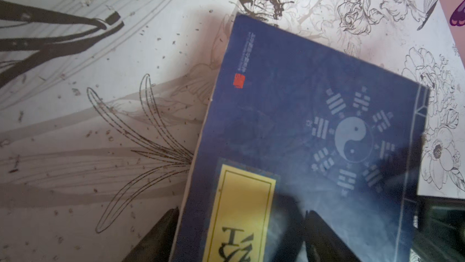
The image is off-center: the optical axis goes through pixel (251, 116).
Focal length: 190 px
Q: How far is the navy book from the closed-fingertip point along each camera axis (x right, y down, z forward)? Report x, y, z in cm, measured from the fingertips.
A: (3.8, -3.7, 0.7)
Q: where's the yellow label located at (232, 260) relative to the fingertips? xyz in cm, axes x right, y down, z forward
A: (-0.3, 0.9, -1.1)
